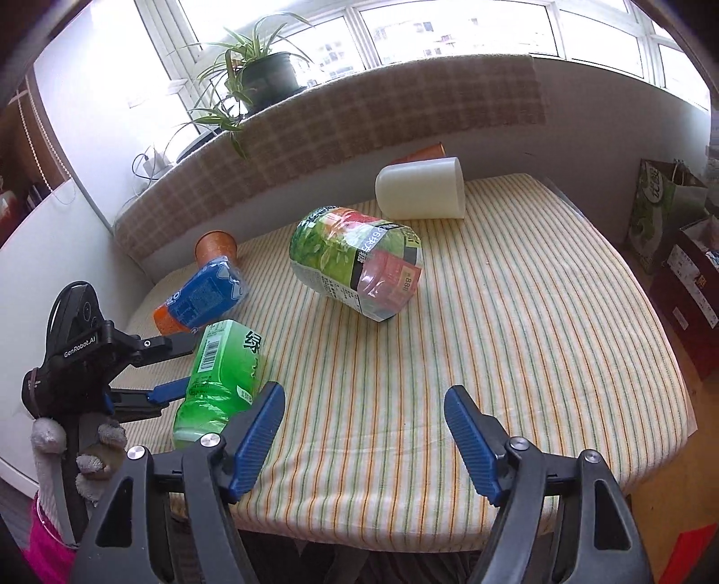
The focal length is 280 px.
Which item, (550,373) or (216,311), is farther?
(216,311)

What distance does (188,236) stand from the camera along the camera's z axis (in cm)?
49.7

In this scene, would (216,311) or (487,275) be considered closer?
(487,275)

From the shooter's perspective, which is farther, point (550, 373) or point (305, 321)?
point (305, 321)

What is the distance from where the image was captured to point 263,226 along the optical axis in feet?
1.594

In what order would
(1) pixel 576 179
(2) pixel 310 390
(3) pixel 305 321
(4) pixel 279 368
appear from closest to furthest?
(2) pixel 310 390, (4) pixel 279 368, (3) pixel 305 321, (1) pixel 576 179

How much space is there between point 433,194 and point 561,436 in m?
0.255

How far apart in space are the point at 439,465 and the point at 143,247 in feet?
2.388

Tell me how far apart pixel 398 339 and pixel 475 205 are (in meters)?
0.215

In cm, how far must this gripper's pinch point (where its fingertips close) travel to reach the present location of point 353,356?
10.0

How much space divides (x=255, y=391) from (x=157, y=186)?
1.572 feet

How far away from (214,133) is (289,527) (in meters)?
0.828

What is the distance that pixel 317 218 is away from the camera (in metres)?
0.227

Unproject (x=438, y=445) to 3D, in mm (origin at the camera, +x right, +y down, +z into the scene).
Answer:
(51, 87, 160)

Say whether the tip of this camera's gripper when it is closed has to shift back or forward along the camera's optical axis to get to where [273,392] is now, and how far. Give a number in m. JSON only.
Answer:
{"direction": "back", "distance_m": 0.024}

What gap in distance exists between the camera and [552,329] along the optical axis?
17.9cm

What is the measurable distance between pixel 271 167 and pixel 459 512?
1.635 feet

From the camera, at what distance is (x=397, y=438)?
0.566 ft

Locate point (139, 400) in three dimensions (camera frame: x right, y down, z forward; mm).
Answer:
(-208, 82, 188)

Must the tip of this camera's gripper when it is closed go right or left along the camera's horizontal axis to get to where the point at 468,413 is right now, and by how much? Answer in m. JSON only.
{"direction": "right", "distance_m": 0.038}

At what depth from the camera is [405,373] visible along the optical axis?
203 mm

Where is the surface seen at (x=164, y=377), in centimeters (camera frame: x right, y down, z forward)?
(-26.4, 8.7, 29.6)

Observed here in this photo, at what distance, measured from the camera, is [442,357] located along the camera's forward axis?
0.201 metres

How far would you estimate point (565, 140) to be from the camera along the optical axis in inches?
12.27

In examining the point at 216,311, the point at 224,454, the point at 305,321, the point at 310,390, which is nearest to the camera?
the point at 224,454

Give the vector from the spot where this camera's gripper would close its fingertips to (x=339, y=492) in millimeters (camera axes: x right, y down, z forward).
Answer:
(-16, 85, 29)

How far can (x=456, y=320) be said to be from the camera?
0.217 meters
